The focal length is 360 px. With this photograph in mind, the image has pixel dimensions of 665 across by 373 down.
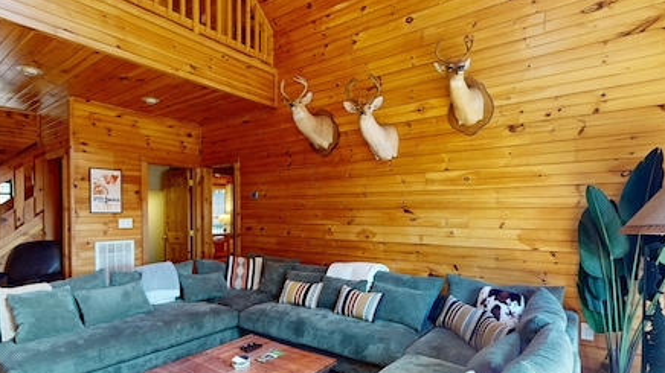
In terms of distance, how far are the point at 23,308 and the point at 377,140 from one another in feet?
11.5

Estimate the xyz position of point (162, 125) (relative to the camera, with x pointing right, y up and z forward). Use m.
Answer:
(-2.61, 0.91, 5.53)

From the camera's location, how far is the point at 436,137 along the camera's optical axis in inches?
148

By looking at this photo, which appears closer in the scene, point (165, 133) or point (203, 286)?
point (203, 286)

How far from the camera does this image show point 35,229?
17.4ft

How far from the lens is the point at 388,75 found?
4102mm

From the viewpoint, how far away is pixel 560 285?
3044 mm

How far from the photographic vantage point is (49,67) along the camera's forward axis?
12.1 feet

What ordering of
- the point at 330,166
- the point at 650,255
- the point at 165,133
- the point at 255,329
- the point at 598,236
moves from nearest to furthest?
1. the point at 650,255
2. the point at 598,236
3. the point at 255,329
4. the point at 330,166
5. the point at 165,133

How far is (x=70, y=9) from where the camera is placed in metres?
3.05

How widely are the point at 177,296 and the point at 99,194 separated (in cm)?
191

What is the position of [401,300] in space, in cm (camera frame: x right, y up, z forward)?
(64, -107, 323)

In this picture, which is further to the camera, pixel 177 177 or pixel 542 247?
pixel 177 177

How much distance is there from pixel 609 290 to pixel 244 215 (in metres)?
4.44

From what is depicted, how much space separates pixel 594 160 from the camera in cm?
299

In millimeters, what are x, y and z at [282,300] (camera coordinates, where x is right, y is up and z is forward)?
(-559, -1292, 3866)

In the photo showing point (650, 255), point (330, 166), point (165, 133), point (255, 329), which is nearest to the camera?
point (650, 255)

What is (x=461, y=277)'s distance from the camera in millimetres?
3312

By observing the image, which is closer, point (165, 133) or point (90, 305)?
point (90, 305)

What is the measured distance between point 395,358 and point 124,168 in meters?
4.46

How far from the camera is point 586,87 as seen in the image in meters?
3.05

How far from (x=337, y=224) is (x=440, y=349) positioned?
214 cm

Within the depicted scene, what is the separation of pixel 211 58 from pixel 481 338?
12.7 feet
